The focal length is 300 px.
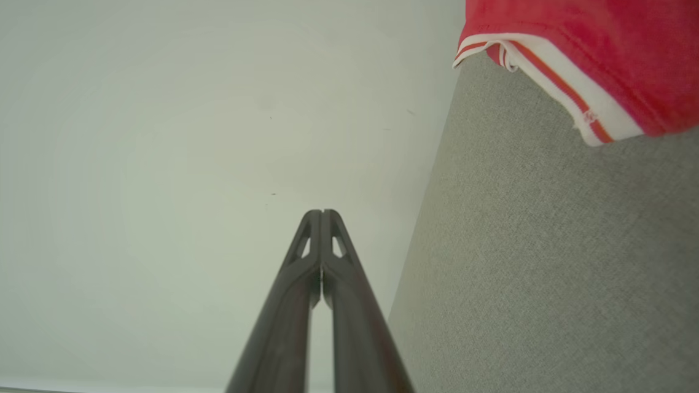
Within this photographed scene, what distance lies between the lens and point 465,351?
27.2 centimetres

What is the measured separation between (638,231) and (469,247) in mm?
149

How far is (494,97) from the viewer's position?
25.5 cm

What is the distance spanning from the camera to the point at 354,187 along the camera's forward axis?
58.6 cm

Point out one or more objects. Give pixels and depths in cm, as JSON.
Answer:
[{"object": "garment", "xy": [603, 27], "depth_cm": 10.4}, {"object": "wall", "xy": [123, 150], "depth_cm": 50.5}, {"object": "tabletop", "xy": [554, 272], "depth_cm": 17.7}]

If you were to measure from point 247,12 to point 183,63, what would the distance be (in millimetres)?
126

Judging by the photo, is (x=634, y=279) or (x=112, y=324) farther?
(x=112, y=324)

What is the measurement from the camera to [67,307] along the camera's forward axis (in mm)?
722

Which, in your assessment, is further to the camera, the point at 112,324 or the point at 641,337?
the point at 112,324

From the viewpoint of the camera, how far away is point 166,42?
0.418m

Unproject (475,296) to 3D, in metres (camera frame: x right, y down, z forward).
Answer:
(0.104, 0.083, 0.260)

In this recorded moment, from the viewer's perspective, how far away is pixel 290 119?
19.73 inches

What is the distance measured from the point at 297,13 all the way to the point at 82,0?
0.986 ft

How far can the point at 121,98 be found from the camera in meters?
0.456

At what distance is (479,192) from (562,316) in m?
0.118

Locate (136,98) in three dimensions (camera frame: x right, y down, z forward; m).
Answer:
(-0.344, -0.158, 0.458)

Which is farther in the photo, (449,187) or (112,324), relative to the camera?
(112,324)

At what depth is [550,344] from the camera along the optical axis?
177mm
